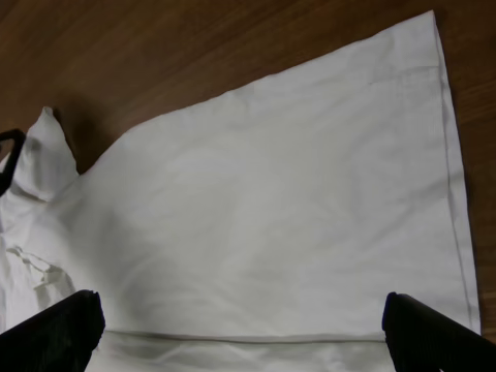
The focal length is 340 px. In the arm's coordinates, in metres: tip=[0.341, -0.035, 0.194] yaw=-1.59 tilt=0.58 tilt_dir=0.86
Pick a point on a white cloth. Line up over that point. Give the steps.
White cloth: pixel (268, 208)
Where the gripper would land: (355, 212)
Gap right in the image ~ -0.078 m
Gap up in the image ~ -0.002 m
Image right, in the arm's axes = (cos(yaw), sin(yaw)) = (cos(-1.59), sin(-1.59)) = (-0.019, -1.000)
Image up, in the arm's axes = (-sin(yaw), cos(yaw)) = (1.000, -0.019)
Move = gap right * image right + gap up * image up = -0.078 * (-0.019, -1.000) + (-0.002) * (1.000, -0.019) = (-0.001, 0.078) m
Target = tip + move = (0.341, -0.035) + (-0.001, 0.078) = (0.340, 0.043) m
Distance to move = sqrt((-0.001)**2 + 0.078**2) = 0.078 m
Lined up already (within 0.02 m)? 0.078 >= 0.02, so no
